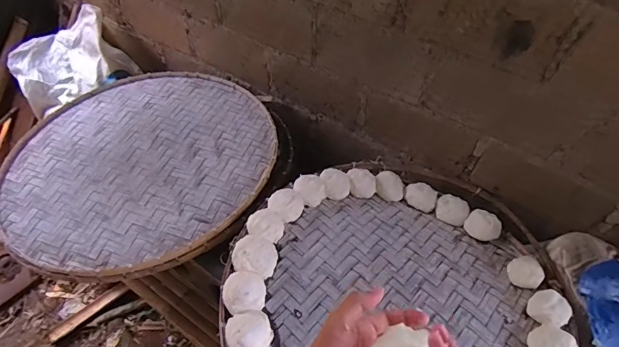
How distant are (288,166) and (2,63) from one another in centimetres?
116.6

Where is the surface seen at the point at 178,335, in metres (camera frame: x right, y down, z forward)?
(-0.448, 0.554, 1.408)

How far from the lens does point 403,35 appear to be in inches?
35.58

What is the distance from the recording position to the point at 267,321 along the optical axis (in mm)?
791

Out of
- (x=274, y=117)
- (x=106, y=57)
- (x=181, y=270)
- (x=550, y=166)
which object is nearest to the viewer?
(x=550, y=166)

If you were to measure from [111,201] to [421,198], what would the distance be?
76.3cm

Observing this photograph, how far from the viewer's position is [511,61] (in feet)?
2.653

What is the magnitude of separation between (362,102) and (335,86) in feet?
0.313

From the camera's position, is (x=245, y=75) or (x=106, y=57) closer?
(x=245, y=75)

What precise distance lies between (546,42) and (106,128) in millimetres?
1066

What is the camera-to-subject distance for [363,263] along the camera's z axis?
0.905 metres

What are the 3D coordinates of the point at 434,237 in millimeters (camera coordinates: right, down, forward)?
(299, 154, 988)

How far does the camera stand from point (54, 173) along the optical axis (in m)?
1.027

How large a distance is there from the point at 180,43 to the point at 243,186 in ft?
2.082

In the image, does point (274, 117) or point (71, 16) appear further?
point (71, 16)

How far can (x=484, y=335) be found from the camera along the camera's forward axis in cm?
81.4

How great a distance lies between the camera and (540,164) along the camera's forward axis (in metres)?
0.929

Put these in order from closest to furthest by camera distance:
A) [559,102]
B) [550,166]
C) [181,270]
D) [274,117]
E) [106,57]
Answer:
[559,102]
[550,166]
[181,270]
[274,117]
[106,57]

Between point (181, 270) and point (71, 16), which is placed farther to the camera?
point (71, 16)

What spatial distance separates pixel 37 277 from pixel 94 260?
2.504 feet

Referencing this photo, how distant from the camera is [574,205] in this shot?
3.095 ft

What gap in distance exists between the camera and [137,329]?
4.521 feet

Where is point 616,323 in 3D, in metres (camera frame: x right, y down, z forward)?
(0.610, 0.298, 0.817)
